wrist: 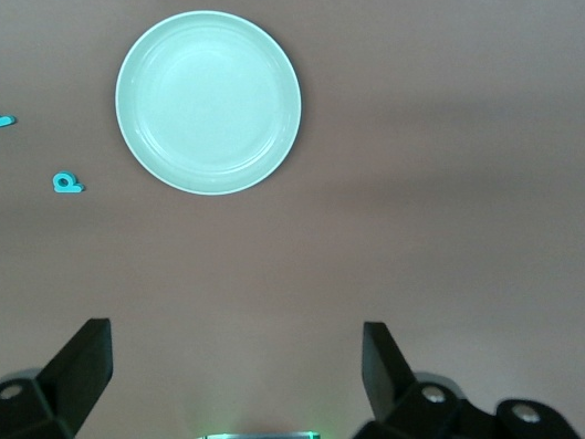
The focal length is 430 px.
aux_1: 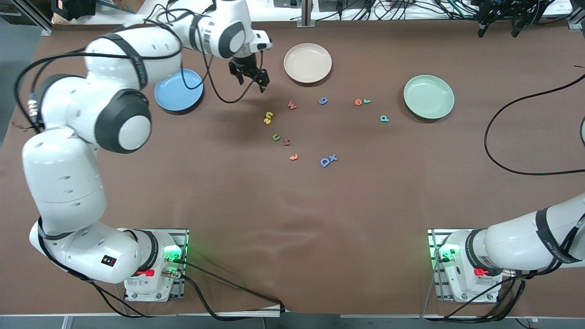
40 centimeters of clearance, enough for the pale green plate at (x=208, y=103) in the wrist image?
yep
